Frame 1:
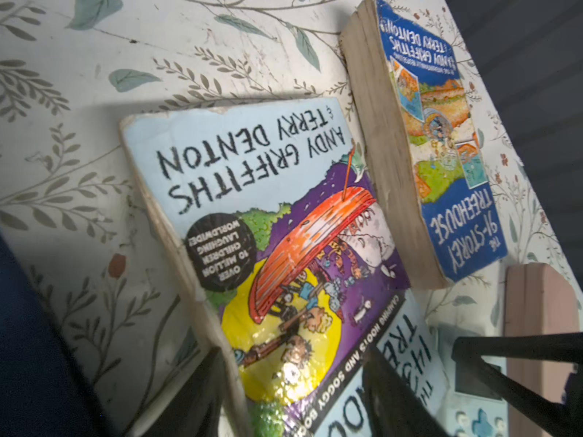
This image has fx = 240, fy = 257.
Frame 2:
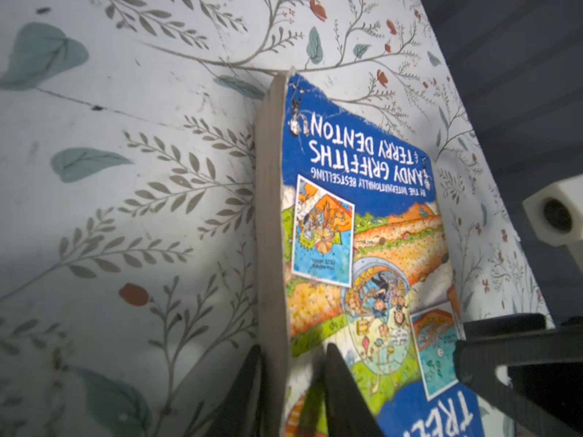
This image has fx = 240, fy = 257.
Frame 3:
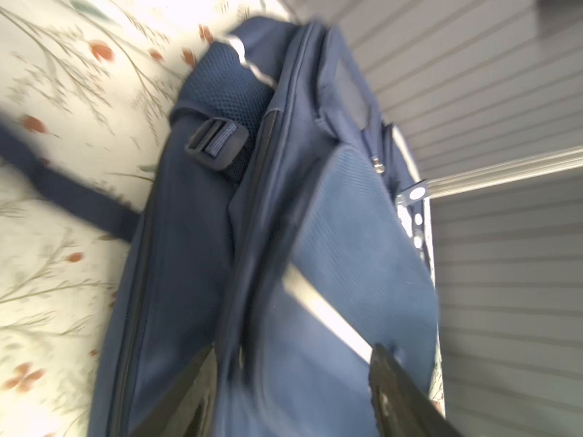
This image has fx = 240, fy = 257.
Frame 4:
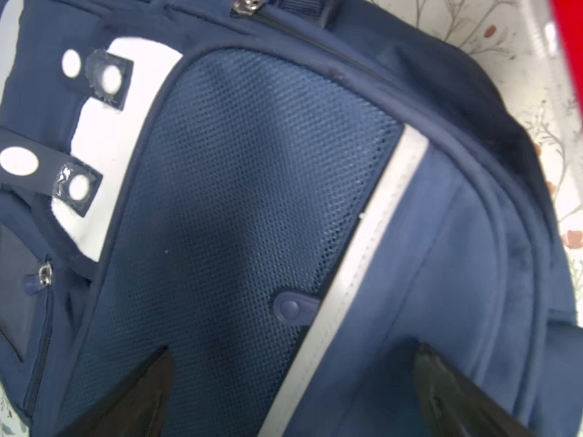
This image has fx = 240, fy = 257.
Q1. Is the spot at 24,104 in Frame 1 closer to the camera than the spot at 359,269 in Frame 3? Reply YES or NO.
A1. YES

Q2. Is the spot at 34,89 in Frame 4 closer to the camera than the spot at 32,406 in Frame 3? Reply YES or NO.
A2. NO

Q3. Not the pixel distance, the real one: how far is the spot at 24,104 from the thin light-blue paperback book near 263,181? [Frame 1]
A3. 108 millimetres

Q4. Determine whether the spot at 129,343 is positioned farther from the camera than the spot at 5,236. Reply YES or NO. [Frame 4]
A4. NO

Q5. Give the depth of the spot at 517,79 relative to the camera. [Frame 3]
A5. 452 millimetres

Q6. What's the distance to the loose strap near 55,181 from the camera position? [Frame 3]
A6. 158 millimetres

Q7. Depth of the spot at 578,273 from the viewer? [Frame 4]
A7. 151 millimetres

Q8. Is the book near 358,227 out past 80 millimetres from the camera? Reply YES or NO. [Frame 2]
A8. YES

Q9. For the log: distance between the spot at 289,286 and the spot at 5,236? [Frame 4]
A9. 247 millimetres

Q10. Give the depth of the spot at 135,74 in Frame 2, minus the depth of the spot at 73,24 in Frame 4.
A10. -44 millimetres

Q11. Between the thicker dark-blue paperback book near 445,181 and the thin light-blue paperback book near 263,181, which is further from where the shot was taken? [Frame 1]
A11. the thicker dark-blue paperback book

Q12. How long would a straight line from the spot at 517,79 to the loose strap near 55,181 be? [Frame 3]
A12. 680 millimetres

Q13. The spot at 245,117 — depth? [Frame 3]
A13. 193 millimetres

